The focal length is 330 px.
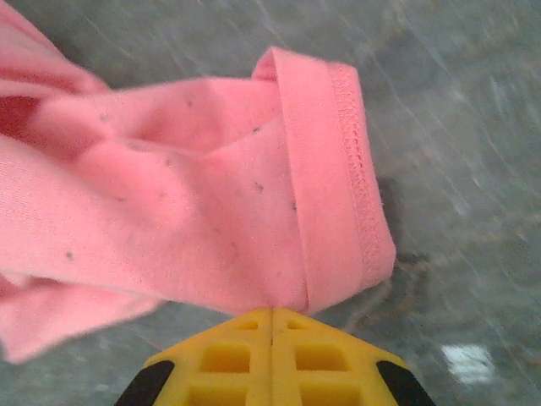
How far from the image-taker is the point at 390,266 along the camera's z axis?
105 millimetres

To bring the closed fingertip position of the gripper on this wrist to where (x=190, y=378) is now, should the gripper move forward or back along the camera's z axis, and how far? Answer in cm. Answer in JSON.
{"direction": "back", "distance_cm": 3.4}

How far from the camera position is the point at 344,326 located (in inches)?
5.27

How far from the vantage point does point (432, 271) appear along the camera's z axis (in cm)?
12.6

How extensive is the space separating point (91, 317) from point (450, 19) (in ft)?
0.637

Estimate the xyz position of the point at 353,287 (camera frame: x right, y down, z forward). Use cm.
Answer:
(2.5, 2.7, 10.2)

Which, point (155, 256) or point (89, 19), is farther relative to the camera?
point (89, 19)

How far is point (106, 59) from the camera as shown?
0.541 feet

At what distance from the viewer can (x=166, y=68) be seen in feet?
0.511

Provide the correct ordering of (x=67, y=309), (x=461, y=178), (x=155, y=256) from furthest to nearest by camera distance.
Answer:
(x=67, y=309) > (x=461, y=178) > (x=155, y=256)

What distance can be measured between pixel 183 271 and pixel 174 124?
64 mm

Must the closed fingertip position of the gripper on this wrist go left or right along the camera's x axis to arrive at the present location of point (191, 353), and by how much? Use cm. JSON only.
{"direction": "left", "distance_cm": 1.7}

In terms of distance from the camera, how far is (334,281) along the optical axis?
99 mm

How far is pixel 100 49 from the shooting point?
166mm

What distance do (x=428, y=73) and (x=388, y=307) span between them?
0.092 m

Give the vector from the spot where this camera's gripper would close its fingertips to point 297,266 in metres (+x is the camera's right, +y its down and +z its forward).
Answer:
(0.007, -0.014, 0.012)

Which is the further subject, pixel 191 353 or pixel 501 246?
pixel 501 246

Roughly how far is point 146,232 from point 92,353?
106 mm

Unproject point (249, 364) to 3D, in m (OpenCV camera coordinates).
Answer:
(-0.005, 0.033, 0.067)

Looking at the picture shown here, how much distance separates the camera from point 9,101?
13.2cm

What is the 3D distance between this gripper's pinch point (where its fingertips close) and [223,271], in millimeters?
23

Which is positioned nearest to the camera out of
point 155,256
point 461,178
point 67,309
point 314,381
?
point 314,381

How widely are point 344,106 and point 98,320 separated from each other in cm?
13.9

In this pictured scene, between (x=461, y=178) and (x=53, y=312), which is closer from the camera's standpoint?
(x=461, y=178)

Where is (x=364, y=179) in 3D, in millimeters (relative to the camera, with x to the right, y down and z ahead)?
(28, -6, 102)

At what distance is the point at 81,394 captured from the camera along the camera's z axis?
0.167 m

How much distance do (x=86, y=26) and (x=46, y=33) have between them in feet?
0.085
